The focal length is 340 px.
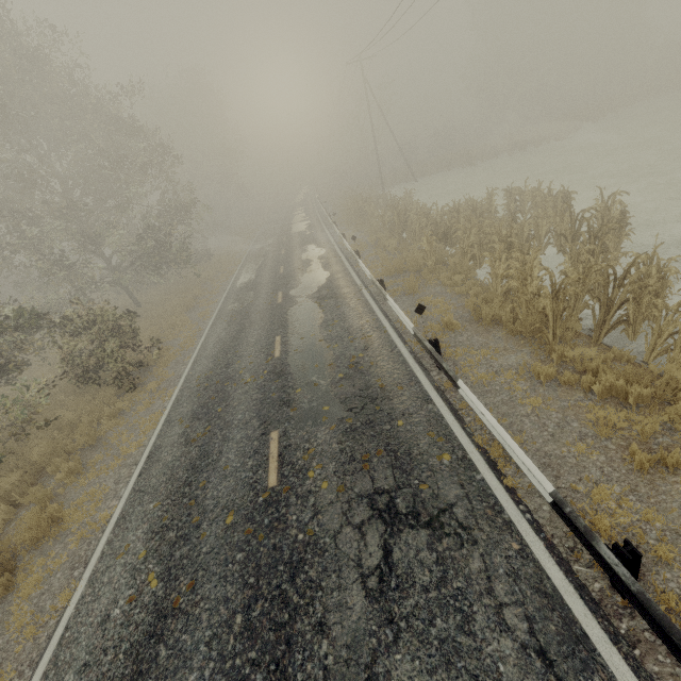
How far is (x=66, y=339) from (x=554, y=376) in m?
14.6

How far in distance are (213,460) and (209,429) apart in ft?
4.20

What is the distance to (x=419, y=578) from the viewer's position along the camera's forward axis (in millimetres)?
4418

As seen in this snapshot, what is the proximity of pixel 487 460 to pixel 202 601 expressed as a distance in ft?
16.1

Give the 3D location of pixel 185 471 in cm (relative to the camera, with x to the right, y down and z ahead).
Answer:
(-346, 294, 762)

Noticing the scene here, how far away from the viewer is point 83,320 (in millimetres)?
12211

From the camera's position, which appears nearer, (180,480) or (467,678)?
(467,678)

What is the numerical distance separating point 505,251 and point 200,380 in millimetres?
10923

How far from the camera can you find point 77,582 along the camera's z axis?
6.23 meters

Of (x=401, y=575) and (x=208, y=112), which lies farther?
(x=208, y=112)

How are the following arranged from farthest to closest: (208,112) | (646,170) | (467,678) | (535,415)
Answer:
(208,112), (646,170), (535,415), (467,678)

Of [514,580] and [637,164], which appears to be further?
[637,164]

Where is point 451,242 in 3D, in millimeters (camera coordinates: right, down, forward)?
(5199, -4602, 15922)

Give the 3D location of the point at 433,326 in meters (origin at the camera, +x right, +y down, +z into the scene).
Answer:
(2.68, -0.41, 9.79)

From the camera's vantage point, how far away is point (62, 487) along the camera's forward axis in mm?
8781

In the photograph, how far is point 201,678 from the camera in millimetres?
4191

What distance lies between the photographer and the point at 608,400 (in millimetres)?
6117

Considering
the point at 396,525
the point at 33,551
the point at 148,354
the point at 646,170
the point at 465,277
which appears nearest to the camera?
the point at 396,525

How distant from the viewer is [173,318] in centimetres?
1845

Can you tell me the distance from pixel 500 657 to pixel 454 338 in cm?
674

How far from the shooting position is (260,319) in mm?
14344
